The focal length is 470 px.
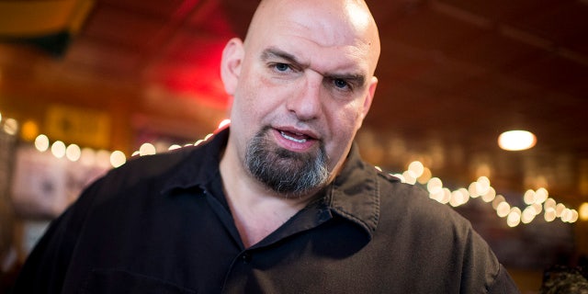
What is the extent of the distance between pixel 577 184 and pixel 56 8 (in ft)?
11.3

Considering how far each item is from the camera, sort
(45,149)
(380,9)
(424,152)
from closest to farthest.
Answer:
1. (380,9)
2. (45,149)
3. (424,152)

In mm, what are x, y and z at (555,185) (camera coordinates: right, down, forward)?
(1261, 184, 2287)

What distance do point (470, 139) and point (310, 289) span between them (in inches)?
256

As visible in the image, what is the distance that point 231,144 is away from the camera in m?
1.45

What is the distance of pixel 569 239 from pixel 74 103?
214 inches

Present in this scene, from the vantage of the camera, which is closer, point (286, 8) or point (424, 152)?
point (286, 8)

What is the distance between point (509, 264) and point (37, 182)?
454 cm

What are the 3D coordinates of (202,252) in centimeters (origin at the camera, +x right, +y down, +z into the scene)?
(-24, 28, 126)

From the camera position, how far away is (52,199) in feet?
15.5

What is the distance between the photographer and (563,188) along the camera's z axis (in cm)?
157

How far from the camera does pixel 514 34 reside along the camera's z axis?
3.50 m

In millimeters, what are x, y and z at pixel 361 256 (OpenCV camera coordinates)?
(175, 285, 1230)

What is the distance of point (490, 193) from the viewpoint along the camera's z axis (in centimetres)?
968

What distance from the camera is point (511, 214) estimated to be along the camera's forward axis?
8664 mm

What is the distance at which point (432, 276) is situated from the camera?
1211 millimetres

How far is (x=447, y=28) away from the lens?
3.44 meters

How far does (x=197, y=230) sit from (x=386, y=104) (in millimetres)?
4526

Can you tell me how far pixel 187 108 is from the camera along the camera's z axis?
6020 mm

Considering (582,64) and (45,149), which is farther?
(45,149)

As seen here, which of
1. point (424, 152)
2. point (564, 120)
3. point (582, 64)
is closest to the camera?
point (582, 64)

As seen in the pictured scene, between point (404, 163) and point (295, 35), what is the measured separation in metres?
7.93
